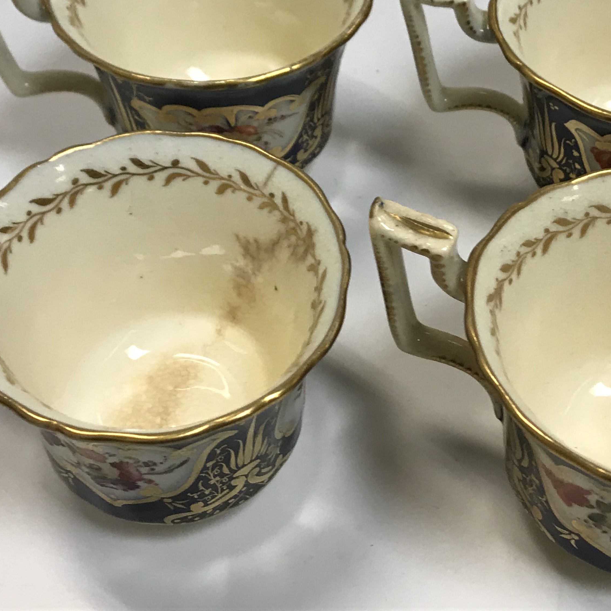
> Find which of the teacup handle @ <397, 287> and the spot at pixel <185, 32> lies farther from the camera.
spot at pixel <185, 32>
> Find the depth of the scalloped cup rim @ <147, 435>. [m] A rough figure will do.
0.27
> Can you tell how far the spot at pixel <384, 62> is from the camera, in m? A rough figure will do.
0.43
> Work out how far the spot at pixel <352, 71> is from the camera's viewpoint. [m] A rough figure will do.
0.43
